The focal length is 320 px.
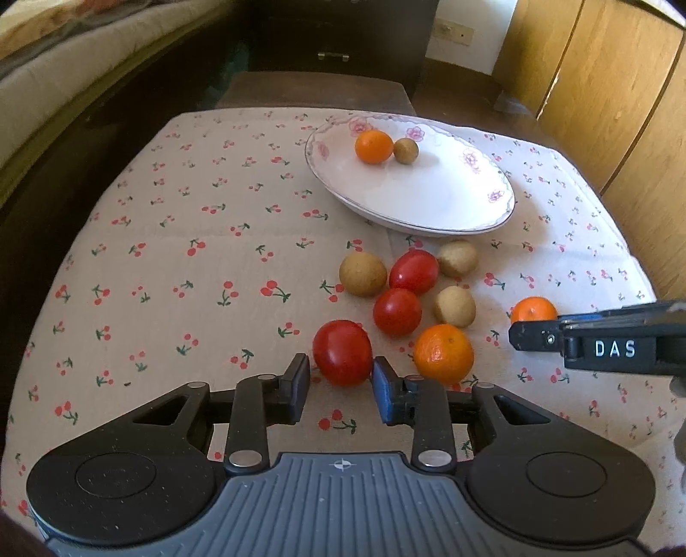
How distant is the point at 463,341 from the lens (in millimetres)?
166

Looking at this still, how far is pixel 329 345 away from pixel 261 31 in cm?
97.6

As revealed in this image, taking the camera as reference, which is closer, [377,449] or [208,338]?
[377,449]

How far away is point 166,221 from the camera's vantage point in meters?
0.222

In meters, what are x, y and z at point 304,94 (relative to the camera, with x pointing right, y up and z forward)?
(-0.054, 0.279, 0.395)

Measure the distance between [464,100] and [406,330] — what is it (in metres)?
1.344

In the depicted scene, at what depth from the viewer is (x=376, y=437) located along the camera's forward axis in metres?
0.157

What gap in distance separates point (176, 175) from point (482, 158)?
0.302 metres

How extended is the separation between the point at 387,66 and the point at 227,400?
1039mm

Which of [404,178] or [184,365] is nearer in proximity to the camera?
[184,365]

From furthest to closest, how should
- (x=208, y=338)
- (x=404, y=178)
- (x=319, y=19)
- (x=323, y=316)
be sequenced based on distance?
(x=319, y=19)
(x=404, y=178)
(x=323, y=316)
(x=208, y=338)

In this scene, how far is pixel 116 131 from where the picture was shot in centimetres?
27.3

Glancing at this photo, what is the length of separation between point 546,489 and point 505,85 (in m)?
1.499

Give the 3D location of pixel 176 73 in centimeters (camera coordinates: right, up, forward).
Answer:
(-27.8, 36.6, 39.3)

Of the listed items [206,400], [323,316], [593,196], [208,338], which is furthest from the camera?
[593,196]

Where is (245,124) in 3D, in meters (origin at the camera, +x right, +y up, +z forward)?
(-0.114, 0.197, 0.333)

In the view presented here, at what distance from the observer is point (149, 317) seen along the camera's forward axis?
0.574ft

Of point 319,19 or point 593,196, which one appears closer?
point 593,196

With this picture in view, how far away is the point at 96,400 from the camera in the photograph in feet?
0.451

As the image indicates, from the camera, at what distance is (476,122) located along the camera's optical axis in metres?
1.006

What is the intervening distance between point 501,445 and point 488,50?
1584mm

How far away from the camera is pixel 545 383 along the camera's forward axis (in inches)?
7.21

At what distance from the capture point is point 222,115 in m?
0.344
